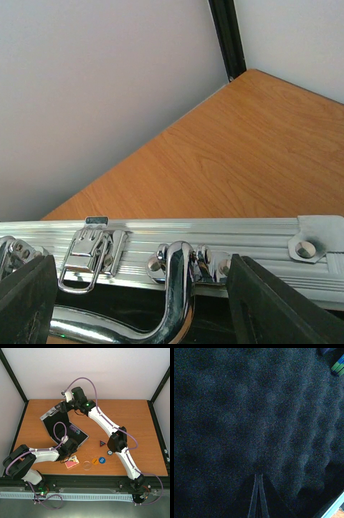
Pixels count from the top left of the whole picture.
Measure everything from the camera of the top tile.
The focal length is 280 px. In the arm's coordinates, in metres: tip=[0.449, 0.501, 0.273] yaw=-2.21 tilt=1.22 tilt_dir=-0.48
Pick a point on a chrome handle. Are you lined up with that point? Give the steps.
Chrome handle: at (178, 301)
Spot straight below the gripper: (162, 289)
Gap right in the image ≈ 0.010 m
Gap up in the image ≈ -0.008 m
Image right, in the arm's axes = (cos(yaw), sin(yaw)) = (cos(-2.21), sin(-2.21)) = (-0.597, -0.803)
Image up, in the arm's axes = (-sin(yaw), cos(yaw)) = (0.803, -0.597)
Move = gap right · image right + gap up · image up = 0.010 · (-0.597, -0.803) + (-0.008) · (0.803, -0.597) = (-0.012, -0.003) m
Target = tip + move = (0.449, 0.501) + (-0.012, -0.003) = (0.437, 0.498) m
Distance to move = √((-0.012)² + (-0.003)²) = 0.012 m
Lined up (within 0.02 m)? 0.012 < 0.02, so yes
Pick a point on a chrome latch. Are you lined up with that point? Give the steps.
Chrome latch: at (88, 262)
Spot straight below the gripper: (162, 289)
Gap right in the image ≈ -0.033 m
Gap up in the image ≈ 0.016 m
Image right, in the arm's axes = (cos(yaw), sin(yaw)) = (cos(-2.21), sin(-2.21)) = (-0.597, -0.803)
Image up, in the arm's axes = (-sin(yaw), cos(yaw)) = (0.803, -0.597)
Move = gap right · image right + gap up · image up = -0.033 · (-0.597, -0.803) + 0.016 · (0.803, -0.597) = (0.033, 0.017) m
Target = tip + move = (0.449, 0.501) + (0.033, 0.017) = (0.482, 0.518) m
Distance to move = √(0.033² + 0.017²) = 0.037 m
Lined up (within 0.02 m)? 0.037 ≥ 0.02, so no
